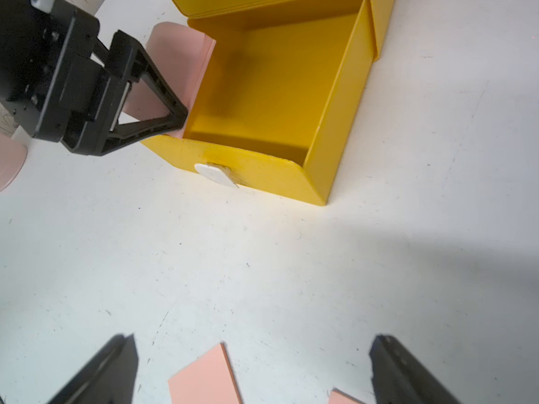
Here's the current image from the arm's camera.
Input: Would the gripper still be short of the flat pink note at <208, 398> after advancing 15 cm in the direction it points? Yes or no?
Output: No
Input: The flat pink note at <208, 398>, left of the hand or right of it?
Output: left
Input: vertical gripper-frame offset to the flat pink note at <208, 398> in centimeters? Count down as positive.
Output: 14.0
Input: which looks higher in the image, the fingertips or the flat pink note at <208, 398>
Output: The fingertips
